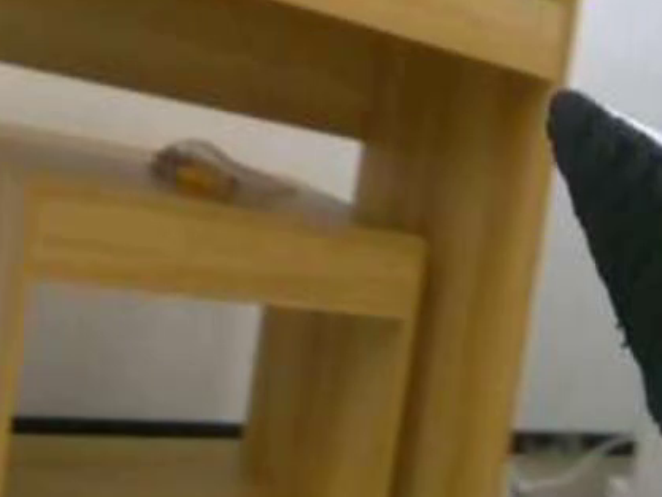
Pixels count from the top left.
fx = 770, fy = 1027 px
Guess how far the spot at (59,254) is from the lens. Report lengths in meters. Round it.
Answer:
around 0.8 m
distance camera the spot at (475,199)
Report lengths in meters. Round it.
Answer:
around 1.1 m
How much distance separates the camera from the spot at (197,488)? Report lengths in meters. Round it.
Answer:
around 1.3 m
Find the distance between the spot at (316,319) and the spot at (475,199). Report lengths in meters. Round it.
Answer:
around 0.3 m
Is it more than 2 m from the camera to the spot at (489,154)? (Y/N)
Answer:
N
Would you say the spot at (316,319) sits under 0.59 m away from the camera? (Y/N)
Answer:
N
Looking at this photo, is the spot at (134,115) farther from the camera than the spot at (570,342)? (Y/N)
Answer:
N
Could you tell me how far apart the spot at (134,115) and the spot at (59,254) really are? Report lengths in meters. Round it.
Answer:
around 0.6 m
